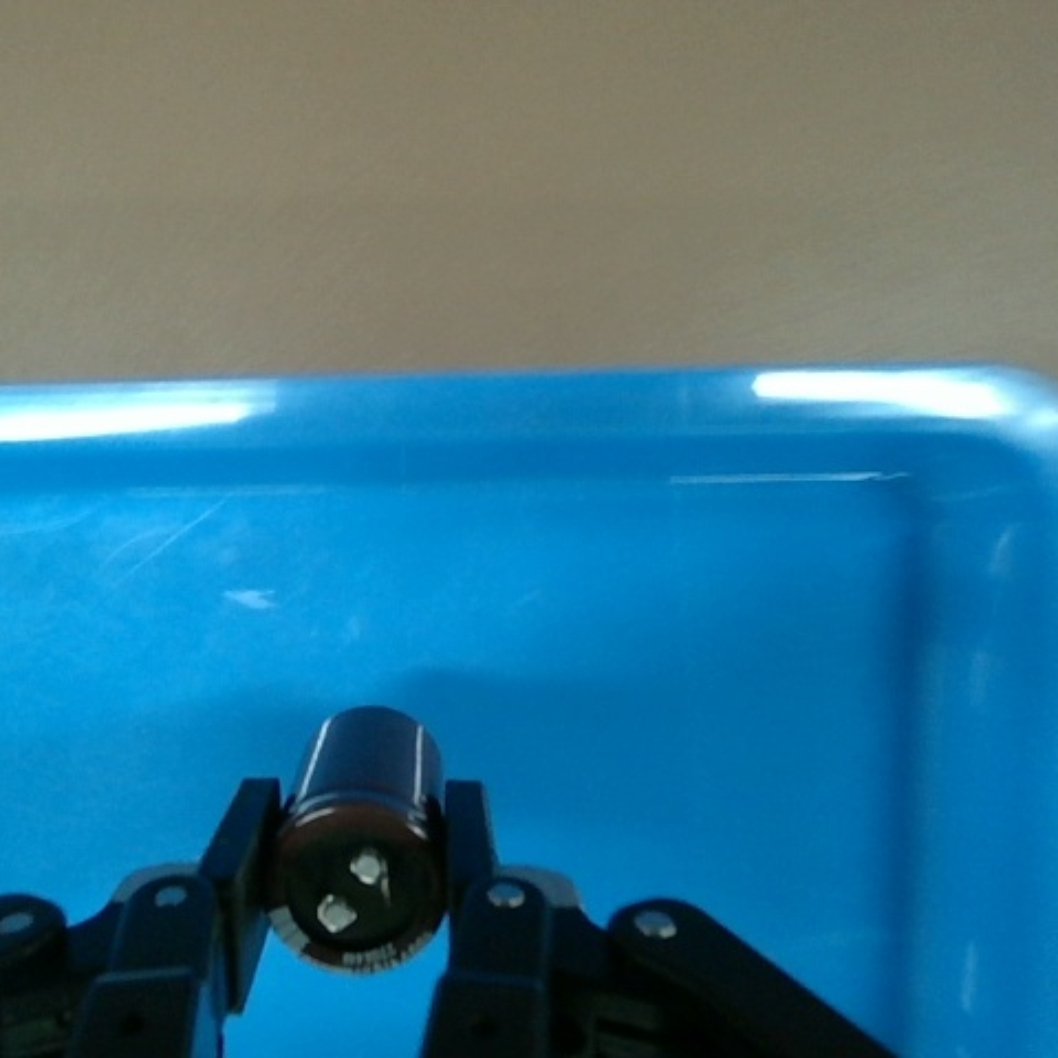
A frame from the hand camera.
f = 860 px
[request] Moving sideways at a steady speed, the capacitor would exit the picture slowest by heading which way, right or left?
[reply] right
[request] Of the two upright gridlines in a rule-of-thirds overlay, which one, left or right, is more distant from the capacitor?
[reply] right
